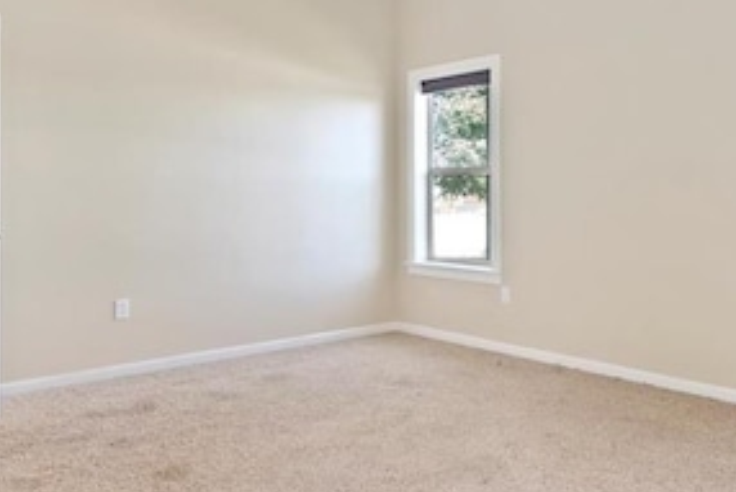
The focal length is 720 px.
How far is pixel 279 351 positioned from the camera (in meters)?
5.24

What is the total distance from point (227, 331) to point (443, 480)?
2553 mm

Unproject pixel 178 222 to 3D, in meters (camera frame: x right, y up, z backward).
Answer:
(-1.16, 0.17, -4.87)

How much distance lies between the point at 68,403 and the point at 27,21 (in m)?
2.11

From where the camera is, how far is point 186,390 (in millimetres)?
4359

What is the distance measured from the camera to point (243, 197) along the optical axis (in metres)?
5.10

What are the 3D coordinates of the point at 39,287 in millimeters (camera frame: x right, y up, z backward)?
(-1801, -209, -4463)

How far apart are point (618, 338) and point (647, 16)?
192cm

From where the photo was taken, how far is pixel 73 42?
14.6 ft

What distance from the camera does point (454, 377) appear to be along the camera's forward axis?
14.4 feet

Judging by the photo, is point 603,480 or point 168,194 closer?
point 603,480

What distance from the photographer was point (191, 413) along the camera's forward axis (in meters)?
3.93

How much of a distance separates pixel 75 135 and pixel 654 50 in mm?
3405

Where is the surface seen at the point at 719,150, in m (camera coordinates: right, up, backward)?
(1.89, 0.51, -3.61)

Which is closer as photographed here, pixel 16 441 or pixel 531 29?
pixel 16 441

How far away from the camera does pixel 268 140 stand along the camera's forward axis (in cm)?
518

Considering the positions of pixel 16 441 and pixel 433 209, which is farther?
pixel 433 209

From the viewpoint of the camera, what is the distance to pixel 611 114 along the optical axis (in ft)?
13.7

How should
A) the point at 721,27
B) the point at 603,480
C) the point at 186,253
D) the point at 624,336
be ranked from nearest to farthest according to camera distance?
1. the point at 603,480
2. the point at 721,27
3. the point at 624,336
4. the point at 186,253

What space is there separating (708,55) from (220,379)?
3.37m

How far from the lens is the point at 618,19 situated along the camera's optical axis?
13.3 ft

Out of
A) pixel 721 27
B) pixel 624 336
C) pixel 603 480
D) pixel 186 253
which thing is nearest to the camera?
pixel 603 480

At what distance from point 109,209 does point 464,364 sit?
7.78ft
